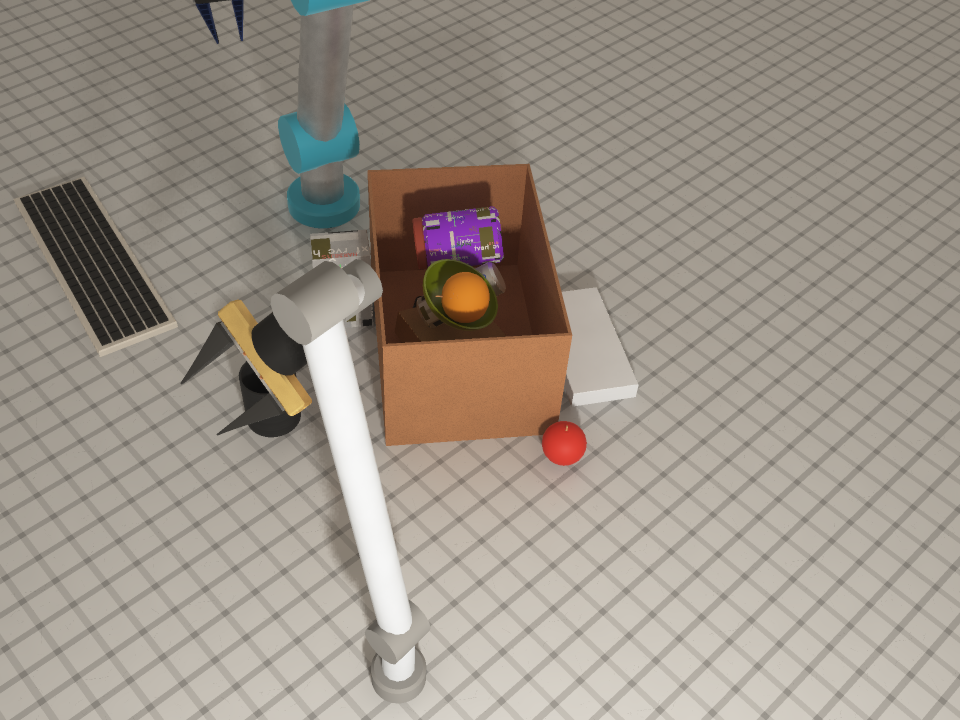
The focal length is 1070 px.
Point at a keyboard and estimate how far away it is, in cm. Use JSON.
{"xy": [94, 266], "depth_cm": 179.9}
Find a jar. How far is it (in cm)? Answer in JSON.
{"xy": [459, 237], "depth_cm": 160.7}
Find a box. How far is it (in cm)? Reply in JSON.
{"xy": [595, 353], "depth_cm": 169.9}
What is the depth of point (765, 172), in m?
2.08
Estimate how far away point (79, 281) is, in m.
1.78
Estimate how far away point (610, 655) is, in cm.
138.5
